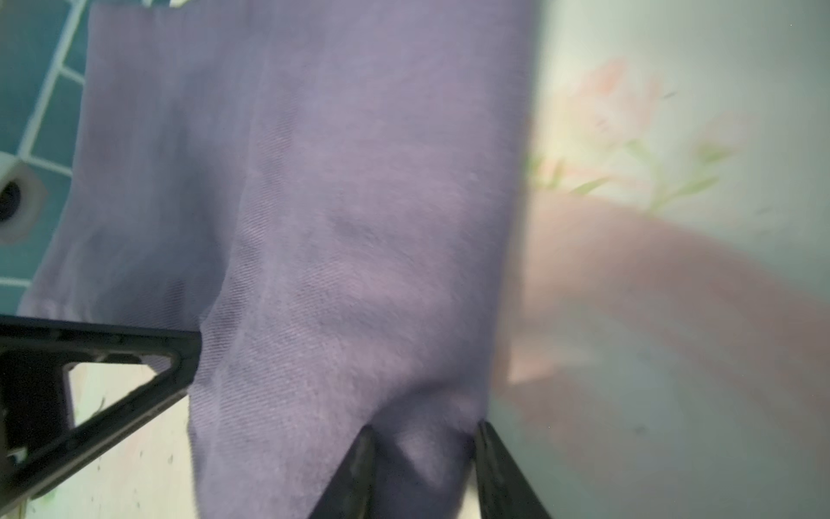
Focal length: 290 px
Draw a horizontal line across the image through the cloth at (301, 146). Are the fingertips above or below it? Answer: In the image, the fingertips are below the cloth at (301, 146).
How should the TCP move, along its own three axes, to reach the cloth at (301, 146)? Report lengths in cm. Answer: Shift 5.0 centimeters left, 7.5 centimeters up and 7.5 centimeters forward.
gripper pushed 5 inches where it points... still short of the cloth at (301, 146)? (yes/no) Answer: No
